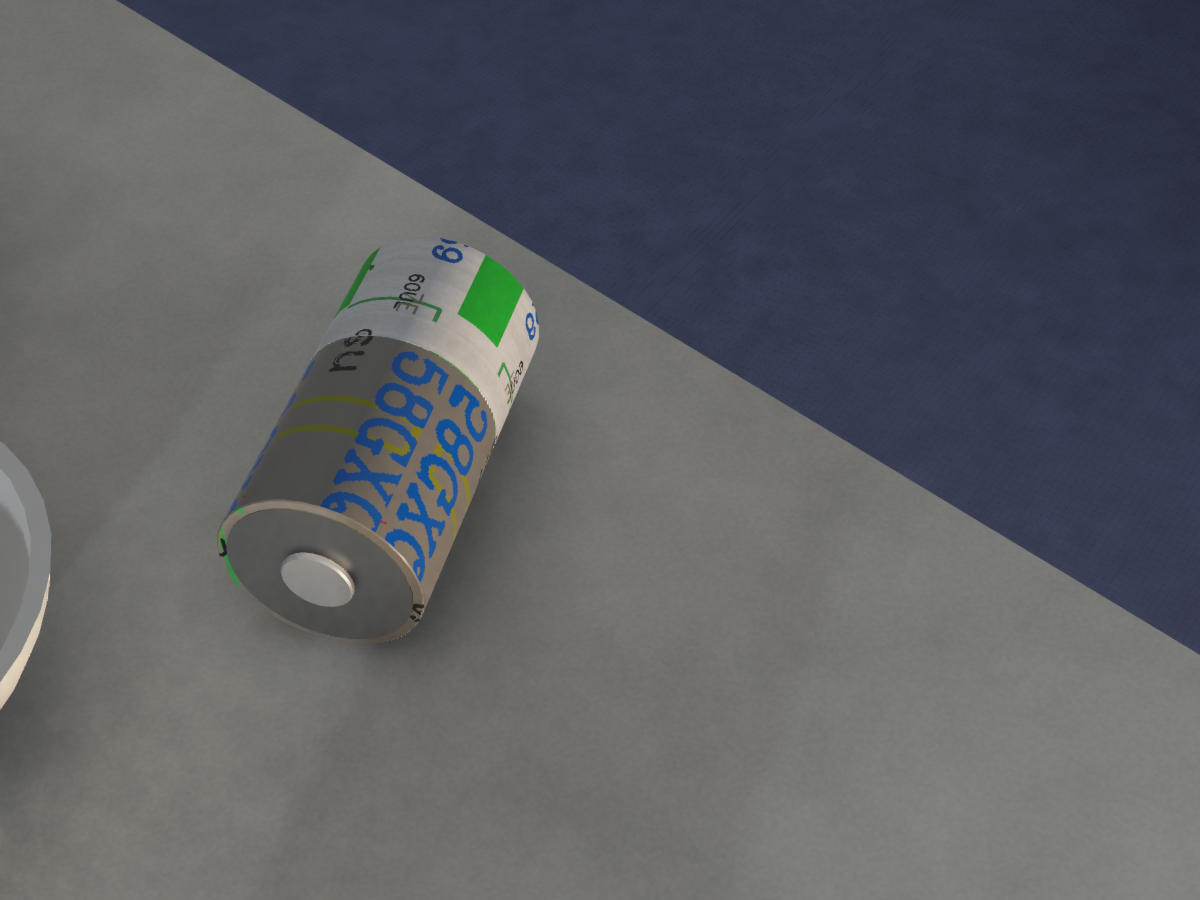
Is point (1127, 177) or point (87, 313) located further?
point (1127, 177)

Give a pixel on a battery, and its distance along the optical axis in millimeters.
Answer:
(382, 443), 258 millimeters

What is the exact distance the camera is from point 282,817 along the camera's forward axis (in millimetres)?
251

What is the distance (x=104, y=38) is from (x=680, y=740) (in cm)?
22.8

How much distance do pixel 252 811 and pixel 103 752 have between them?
0.026 m

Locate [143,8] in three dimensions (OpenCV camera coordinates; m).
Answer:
(-0.737, -0.713, 2.798)

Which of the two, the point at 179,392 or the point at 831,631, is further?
the point at 179,392

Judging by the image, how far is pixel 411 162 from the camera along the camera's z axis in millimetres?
2495

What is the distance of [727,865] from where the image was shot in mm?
243

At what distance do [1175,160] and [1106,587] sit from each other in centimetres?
79.9

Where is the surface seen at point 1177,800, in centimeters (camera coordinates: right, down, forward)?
(8.3, 5.0, 24.8)

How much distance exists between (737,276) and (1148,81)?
2.470ft

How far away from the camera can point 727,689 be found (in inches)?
10.38

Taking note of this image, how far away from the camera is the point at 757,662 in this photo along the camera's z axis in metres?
0.267

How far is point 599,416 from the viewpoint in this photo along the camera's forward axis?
30.4 centimetres

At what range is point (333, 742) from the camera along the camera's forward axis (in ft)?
0.852

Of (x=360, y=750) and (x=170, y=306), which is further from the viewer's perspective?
(x=170, y=306)

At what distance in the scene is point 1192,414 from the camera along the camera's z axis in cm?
209.9
